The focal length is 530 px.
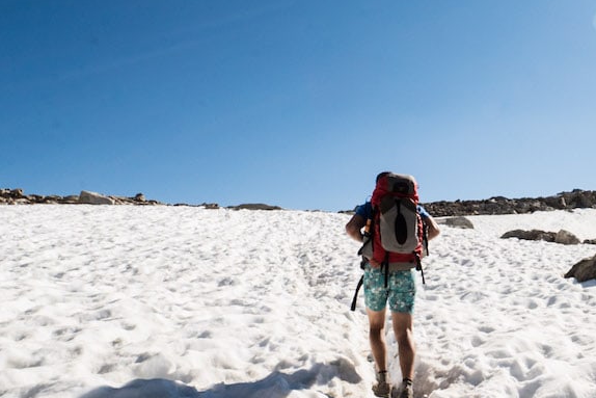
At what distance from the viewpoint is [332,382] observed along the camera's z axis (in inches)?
244

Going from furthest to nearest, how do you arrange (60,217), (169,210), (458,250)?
(169,210) → (60,217) → (458,250)

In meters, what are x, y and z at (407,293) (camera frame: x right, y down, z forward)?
(1.27, 1.06, 5.85)

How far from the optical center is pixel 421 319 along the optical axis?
9058mm

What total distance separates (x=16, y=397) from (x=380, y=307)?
10.8ft

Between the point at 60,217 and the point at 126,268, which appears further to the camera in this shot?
the point at 60,217

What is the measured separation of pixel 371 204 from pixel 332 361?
2133mm

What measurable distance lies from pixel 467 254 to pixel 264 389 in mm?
12145

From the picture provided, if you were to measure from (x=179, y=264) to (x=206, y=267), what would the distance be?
620 millimetres

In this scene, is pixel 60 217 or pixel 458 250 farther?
pixel 60 217

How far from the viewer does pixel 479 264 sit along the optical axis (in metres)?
14.8

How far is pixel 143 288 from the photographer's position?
10.8m

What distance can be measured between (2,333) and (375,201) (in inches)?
183

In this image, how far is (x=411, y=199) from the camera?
5833mm

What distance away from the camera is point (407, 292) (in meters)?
5.86

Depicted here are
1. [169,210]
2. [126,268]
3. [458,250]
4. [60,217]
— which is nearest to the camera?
[126,268]

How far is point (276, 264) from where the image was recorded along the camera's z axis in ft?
49.2

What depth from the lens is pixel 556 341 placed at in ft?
22.2

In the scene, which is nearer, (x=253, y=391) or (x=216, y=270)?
(x=253, y=391)

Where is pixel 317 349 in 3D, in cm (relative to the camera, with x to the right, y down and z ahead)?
(37, 195, 728)

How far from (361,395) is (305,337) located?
181cm

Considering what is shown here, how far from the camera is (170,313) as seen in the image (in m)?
8.84

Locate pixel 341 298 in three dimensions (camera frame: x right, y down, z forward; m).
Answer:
(1.03, 2.03, 11.14)
